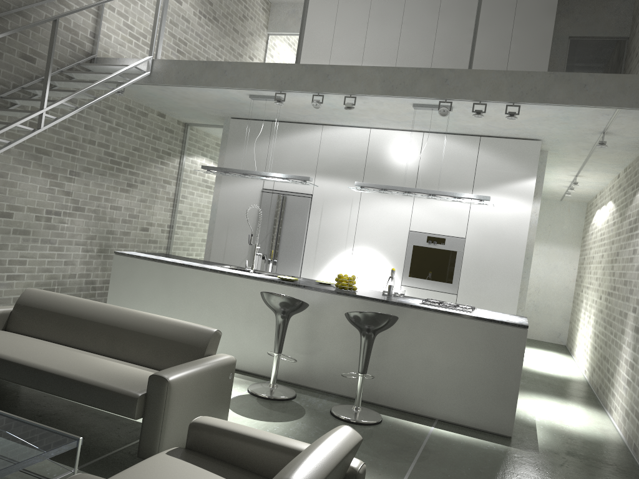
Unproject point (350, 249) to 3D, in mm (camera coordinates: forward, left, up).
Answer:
(7264, -405, -135)

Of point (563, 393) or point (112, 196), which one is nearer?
point (563, 393)

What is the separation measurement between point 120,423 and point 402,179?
15.0 ft

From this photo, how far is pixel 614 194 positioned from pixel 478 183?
8.78ft

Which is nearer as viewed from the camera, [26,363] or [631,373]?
[26,363]

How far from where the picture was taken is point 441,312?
497 centimetres

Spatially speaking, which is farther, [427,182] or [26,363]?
[427,182]

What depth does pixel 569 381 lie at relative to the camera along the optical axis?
768 centimetres

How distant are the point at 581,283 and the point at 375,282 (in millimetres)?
5425

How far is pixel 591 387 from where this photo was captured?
742 centimetres

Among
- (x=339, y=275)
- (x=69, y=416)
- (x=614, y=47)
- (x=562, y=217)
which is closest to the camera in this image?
(x=69, y=416)

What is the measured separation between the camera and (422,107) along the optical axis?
5.77m

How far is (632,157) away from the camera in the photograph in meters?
6.78

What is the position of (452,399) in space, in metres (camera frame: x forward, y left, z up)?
(4.90, -1.18, -1.42)

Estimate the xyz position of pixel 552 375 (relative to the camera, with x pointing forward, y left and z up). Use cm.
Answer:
(792, -334, -195)

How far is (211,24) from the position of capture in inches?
366

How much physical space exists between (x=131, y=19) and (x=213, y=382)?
583cm

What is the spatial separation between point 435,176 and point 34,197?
4.80 m

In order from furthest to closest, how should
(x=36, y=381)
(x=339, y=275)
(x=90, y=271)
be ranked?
1. (x=90, y=271)
2. (x=339, y=275)
3. (x=36, y=381)

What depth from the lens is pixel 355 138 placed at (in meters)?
7.32

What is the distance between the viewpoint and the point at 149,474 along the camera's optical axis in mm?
2215

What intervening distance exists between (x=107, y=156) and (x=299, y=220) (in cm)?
272

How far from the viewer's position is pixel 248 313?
5616 millimetres
